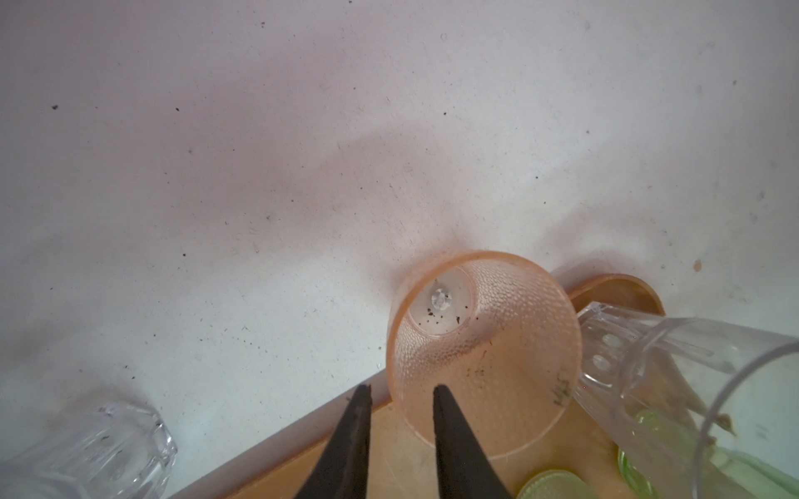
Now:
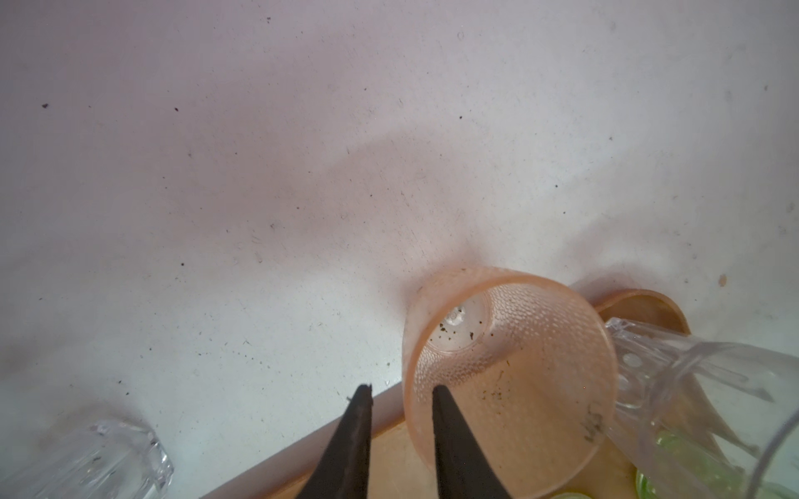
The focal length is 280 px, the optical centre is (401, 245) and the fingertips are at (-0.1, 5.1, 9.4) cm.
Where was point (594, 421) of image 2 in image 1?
[562, 386]
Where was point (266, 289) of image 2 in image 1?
[263, 278]
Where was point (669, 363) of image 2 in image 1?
[639, 339]
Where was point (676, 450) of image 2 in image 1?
[655, 427]
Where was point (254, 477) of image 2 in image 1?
[253, 456]
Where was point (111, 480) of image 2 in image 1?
[118, 458]
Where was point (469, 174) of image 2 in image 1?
[453, 167]
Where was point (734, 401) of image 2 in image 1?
[702, 377]
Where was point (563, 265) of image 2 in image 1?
[544, 252]
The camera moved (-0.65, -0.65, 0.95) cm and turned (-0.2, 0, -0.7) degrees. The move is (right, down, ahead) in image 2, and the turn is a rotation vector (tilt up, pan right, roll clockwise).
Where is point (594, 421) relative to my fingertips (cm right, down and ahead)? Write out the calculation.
In image 1: (562, 386)
Lens distortion: small
With the camera's turn undone = (562, 386) rotated by (0.2, 0, 0.7) degrees = (560, 387)
Shift in x = 560 - 594 = -34 px
Pixels from centre = 560 - 401 = 159 px
Depth = (focal length * move right - pixels from centre * move ahead) / shift = (280 * (-0.65) - 159 * 0.95) / (-34) = (-182 - 151.05) / (-34) = -333.05 / (-34) = 9.8 cm
Right of the camera ≈ 6.8 cm
Down from the camera ≈ 5.8 cm
From the fingertips = (right, down, depth) - fingertips = (6.8, 5.8, 9.8) - (-0.1, 5.1, 9.4) = (6.9, 0.7, 0.4) cm
Between the fingers? no
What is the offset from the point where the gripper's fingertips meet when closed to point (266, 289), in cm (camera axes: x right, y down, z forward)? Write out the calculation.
In image 1: (263, 278)
Lens distortion: small
With the camera's turn undone = (263, 278) rotated by (0.2, 0, 0.7) degrees = (263, 275)
Shift in y = 275 - 289 = -14 px
Pixels from centre = 275 - 245 = 30 px
Depth = (focal length * move down - pixels from centre * move ahead) / shift = (280 * (-0.65) - 30 * 0.95) / (-14) = (-182 - 28.5) / (-14) = -210.5 / (-14) = 15.0 cm
Right of the camera ≈ -7.3 cm
Down from the camera ≈ 2.2 cm
From the fingertips = (right, down, depth) - fingertips = (-7.3, 2.2, 15.0) - (-0.1, 5.1, 9.4) = (-7.2, -2.9, 5.6) cm
Between the fingers? no
